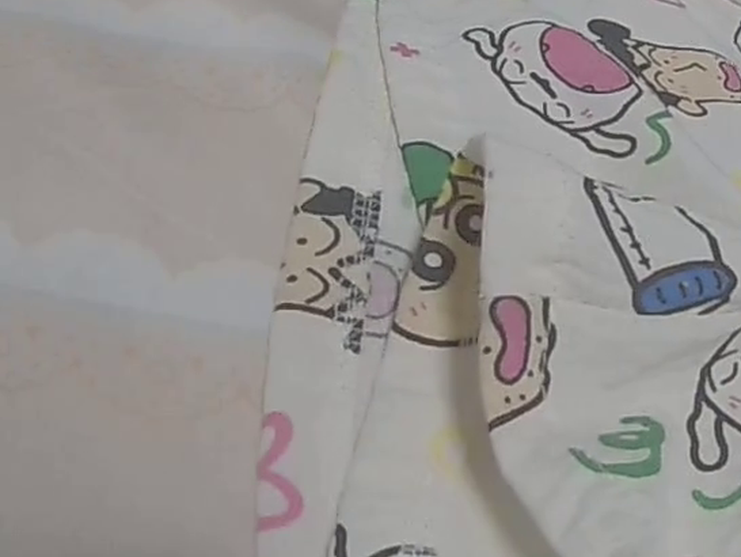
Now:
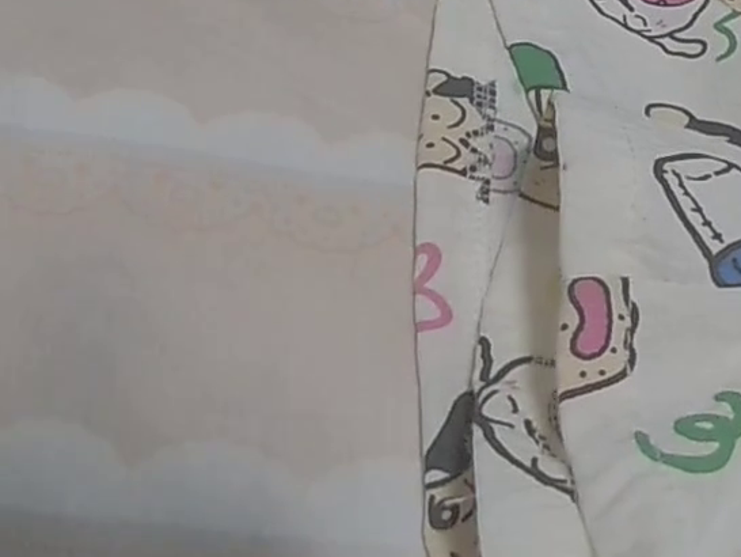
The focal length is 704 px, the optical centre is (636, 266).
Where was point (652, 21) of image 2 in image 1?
[576, 110]
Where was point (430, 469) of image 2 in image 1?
out of view
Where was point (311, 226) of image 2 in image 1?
[140, 385]
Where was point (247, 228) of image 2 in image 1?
[64, 388]
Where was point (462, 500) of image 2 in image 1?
out of view
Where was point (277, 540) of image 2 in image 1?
out of view
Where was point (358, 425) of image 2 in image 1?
out of view
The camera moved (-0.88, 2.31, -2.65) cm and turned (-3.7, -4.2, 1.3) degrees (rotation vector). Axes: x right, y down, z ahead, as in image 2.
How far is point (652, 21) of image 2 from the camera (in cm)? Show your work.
In image 1: (576, 110)
Lens distortion: too large to triangulate
Depth by eye ~ 21.9 cm
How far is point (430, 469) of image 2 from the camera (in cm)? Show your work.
In image 1: out of view, so can't triangulate
Depth by eye ~ 11.7 cm
